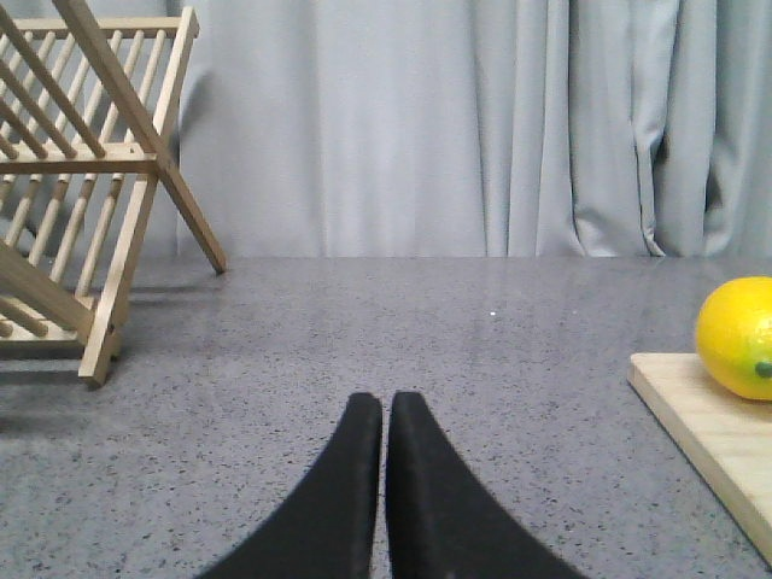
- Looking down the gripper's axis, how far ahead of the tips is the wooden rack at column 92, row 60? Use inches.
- 12.1 inches
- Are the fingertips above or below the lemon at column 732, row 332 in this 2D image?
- below
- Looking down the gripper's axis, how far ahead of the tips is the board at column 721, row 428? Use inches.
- 6.2 inches
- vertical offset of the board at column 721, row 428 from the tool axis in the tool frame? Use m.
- 0.113 meters down
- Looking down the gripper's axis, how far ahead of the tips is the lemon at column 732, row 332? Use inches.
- 7.3 inches
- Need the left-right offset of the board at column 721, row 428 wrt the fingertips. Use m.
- 0.173 meters to the right
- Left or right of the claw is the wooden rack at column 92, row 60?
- left
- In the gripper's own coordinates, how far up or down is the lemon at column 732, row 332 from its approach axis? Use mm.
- 72 millimeters down
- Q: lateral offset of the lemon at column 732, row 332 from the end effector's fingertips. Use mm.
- 186 millimeters to the right
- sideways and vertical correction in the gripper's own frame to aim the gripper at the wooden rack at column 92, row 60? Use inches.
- 7.2 inches to the left, 2.4 inches up
